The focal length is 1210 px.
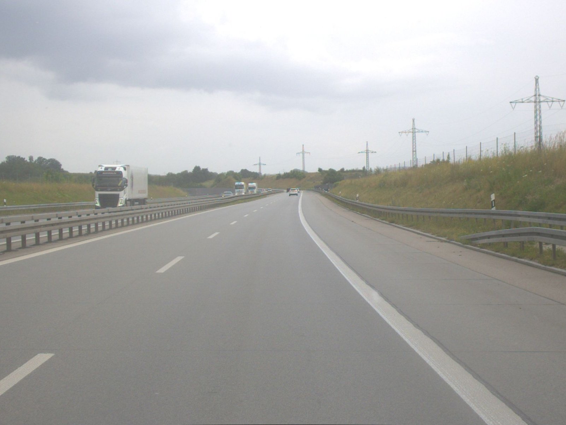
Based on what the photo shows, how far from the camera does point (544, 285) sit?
20.1 m

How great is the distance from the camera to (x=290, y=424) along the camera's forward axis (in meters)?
8.07

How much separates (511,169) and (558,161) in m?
2.30

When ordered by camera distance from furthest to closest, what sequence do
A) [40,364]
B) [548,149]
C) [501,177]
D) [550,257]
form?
[501,177] > [548,149] > [550,257] > [40,364]

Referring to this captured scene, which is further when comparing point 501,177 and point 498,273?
point 501,177

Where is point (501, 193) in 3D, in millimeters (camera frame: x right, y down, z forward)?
(8613, -751, 47902)

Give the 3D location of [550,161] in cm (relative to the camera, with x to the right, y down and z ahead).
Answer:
(1017, -193, 4615)

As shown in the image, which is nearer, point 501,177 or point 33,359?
point 33,359

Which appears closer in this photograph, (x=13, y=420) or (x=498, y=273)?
(x=13, y=420)

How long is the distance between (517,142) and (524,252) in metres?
24.4

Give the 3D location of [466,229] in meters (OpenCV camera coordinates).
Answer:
(6.23, 0.56, 41.32)

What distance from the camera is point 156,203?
216 feet

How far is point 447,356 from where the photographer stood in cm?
1147

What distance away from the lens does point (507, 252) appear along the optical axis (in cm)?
2977

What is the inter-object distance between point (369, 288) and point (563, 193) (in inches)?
923

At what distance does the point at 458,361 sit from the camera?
11141 millimetres

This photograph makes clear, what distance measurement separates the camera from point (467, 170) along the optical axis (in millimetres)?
62419

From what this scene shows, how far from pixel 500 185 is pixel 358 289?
102ft

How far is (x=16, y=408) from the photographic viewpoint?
8.48 meters

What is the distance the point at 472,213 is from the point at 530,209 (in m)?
4.02

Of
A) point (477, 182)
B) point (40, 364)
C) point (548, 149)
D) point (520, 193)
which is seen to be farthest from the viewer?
point (477, 182)

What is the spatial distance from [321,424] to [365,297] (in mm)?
9876

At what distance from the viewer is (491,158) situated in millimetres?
59570
